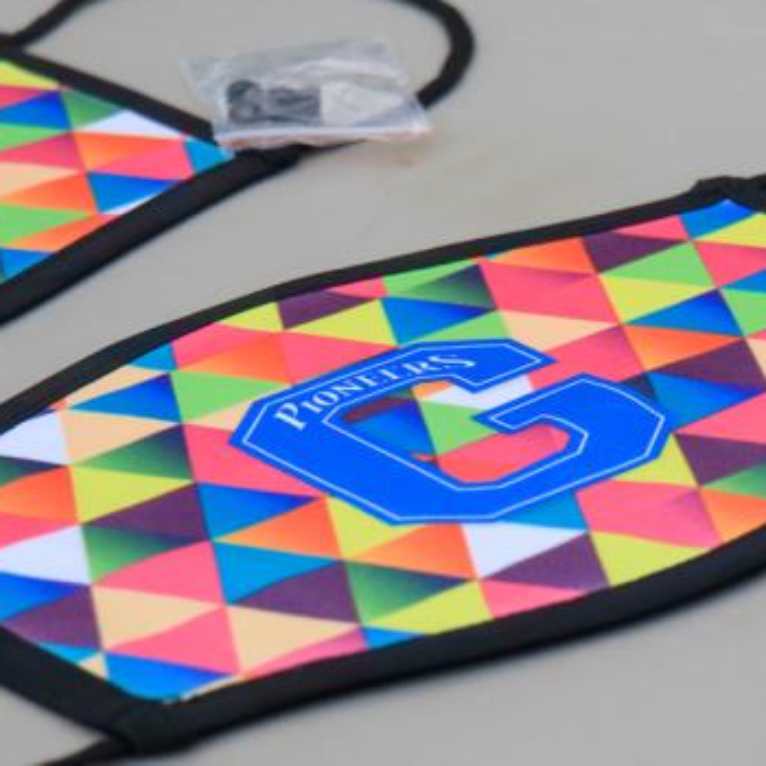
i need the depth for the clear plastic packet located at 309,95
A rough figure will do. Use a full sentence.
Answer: The clear plastic packet located at 309,95 sits 67 centimetres from the camera.
